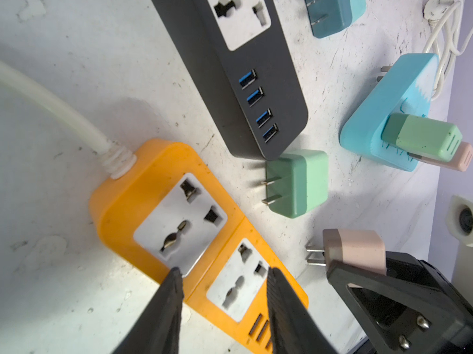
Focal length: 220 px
Operator: Name the side of the socket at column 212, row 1 where the green plug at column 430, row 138 is, right or left.
Robot: right
Operator: Which side of the image, right or left, is nearer to the green plug?
Robot: right
Operator: Suppose someone insists the socket is not closer to the camera than the green plug. Are they right or wrong?
Robot: wrong
Operator: Assuming they are the same real size, which would fill more of this camera's frame, the green plug or the socket?
Robot: the socket
